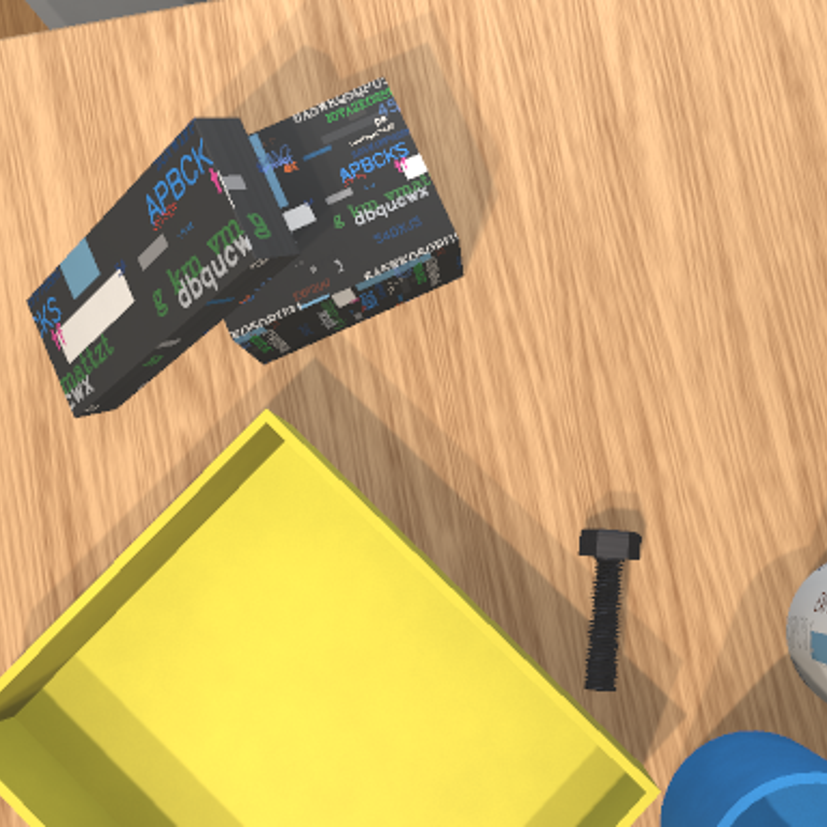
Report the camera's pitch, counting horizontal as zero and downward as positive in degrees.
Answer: 82 degrees
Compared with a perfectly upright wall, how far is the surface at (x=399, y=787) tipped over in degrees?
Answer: 90 degrees
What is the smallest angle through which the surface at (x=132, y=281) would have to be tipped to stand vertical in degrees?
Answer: 47 degrees
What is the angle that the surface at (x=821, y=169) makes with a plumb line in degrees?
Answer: 90 degrees
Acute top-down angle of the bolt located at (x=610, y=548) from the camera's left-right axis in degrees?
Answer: 85 degrees
